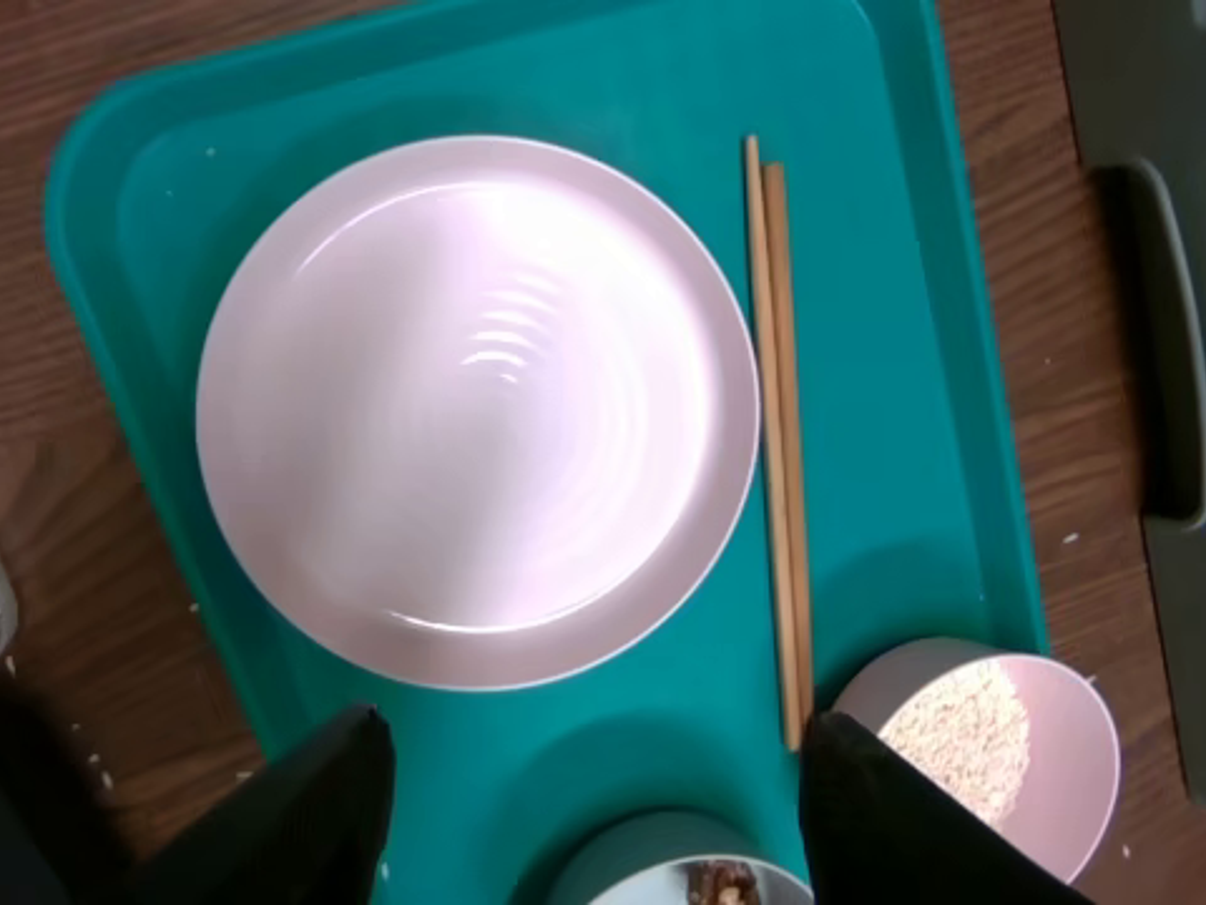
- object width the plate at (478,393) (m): 0.19
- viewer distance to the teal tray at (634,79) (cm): 28
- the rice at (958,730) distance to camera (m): 0.34
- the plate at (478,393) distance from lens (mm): 287
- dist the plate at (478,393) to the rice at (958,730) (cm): 24
